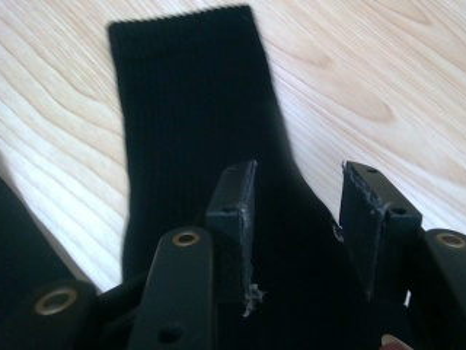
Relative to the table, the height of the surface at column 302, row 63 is zero centimetres.
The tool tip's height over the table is three centimetres.
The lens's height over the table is fourteen centimetres.
